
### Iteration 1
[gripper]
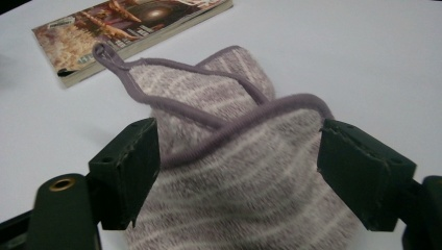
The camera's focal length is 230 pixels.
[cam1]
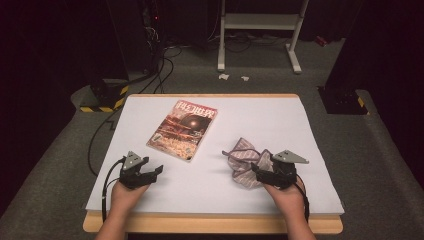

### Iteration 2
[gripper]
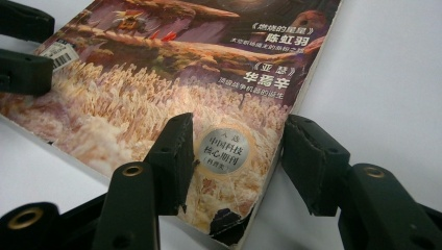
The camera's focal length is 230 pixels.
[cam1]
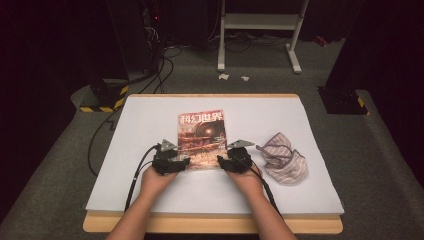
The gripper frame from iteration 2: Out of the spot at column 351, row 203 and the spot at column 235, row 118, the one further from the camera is the spot at column 235, row 118.
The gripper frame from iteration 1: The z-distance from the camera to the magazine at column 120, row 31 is 317 mm.
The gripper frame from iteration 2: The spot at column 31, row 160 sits 124 mm from the camera.
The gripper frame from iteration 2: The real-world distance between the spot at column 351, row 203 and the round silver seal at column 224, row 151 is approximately 47 mm.
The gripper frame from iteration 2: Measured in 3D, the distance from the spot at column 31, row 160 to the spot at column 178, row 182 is 105 mm.
